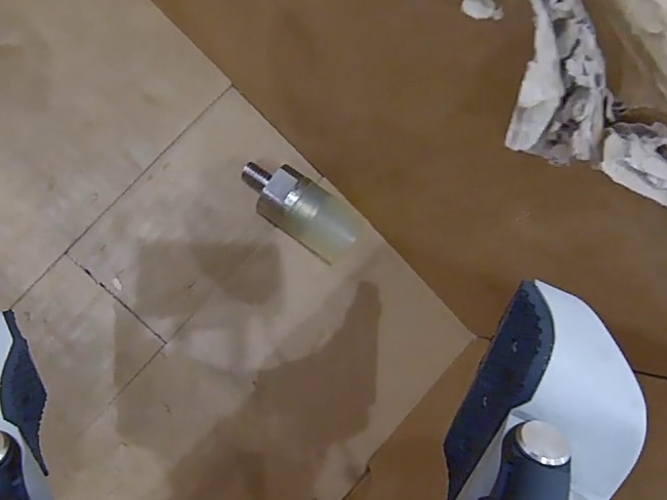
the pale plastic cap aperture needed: 3.1 cm
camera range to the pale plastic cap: 21.5 cm
